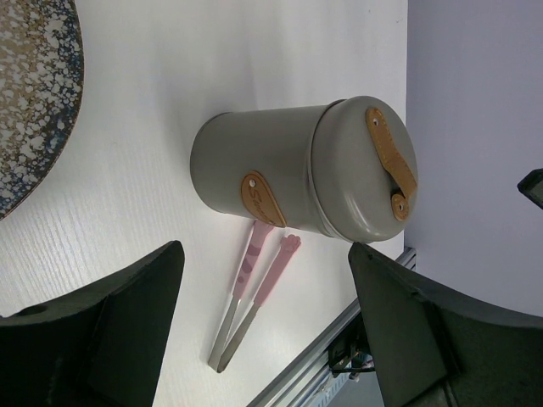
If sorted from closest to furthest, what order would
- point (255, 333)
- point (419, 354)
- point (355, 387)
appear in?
point (419, 354) < point (255, 333) < point (355, 387)

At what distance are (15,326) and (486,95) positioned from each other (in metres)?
0.79

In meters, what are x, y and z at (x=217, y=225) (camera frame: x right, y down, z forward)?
(-0.058, 0.019, 0.346)

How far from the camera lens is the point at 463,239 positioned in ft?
2.50

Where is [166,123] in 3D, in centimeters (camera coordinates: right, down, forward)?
(-9.2, -7.3, 28.8)

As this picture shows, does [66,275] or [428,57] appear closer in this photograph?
[66,275]

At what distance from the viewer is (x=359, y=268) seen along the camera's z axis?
0.445ft

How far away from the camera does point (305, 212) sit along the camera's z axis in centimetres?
23.2

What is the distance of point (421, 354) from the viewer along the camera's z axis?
0.267 ft

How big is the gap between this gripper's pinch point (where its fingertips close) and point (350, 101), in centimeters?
13.0

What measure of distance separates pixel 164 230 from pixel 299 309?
0.26m

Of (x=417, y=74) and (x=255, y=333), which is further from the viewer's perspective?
(x=417, y=74)

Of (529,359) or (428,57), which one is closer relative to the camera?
(529,359)

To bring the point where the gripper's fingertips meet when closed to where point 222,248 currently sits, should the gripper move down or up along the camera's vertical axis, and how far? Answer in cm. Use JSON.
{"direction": "down", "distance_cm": 2.6}

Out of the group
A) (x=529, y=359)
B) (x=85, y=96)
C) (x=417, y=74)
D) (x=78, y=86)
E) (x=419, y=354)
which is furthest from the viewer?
(x=417, y=74)

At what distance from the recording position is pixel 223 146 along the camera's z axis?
0.28 m

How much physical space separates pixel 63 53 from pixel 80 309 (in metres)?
0.20

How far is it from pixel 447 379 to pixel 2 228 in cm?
25.6

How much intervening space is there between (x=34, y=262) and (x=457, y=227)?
2.629 feet

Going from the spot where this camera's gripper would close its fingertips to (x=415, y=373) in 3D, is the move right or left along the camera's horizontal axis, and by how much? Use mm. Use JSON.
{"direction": "right", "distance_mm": 39}

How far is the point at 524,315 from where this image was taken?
0.07m

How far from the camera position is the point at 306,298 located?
0.49m

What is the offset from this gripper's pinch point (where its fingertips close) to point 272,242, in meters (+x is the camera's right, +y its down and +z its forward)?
(0.002, 0.025, 0.267)

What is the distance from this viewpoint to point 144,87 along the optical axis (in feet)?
0.88

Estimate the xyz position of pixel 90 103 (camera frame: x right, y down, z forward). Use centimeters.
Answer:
(-13.4, -7.5, 24.0)

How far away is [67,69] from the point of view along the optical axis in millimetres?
212

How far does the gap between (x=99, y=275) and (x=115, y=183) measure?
0.246 ft
